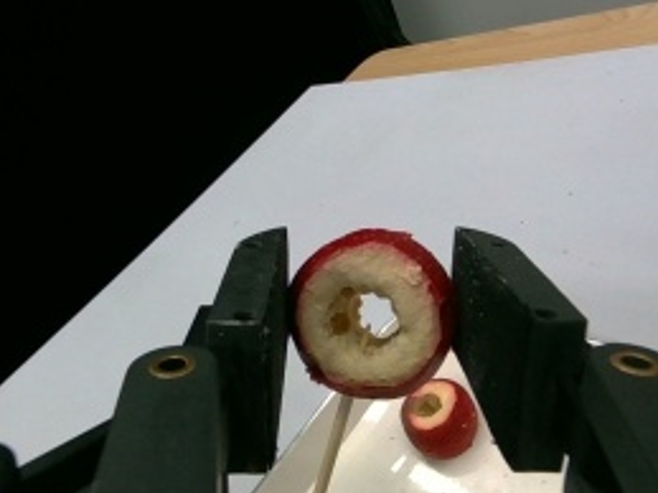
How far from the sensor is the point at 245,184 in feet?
1.69

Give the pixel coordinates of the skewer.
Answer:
(326, 461)

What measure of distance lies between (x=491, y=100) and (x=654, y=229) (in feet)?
0.59

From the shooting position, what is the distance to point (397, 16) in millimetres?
1496

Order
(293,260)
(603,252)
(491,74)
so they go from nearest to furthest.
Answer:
1. (603,252)
2. (293,260)
3. (491,74)

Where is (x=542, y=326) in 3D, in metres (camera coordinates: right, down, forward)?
(0.027, 0.010, 0.070)

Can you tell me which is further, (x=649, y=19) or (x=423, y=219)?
(x=649, y=19)

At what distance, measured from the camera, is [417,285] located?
0.265 ft

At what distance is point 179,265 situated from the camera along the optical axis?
461 millimetres

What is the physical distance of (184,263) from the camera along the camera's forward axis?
1.519ft

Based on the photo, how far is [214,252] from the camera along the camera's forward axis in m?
0.45

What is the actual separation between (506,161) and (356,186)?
0.11 meters

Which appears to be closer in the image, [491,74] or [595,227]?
[595,227]

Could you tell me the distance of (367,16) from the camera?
1.36 metres

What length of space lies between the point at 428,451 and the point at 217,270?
254 millimetres

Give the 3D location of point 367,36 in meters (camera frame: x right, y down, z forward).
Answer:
(0.095, -0.528, 1.380)

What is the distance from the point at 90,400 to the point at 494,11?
1.33 m

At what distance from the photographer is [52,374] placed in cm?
43.8
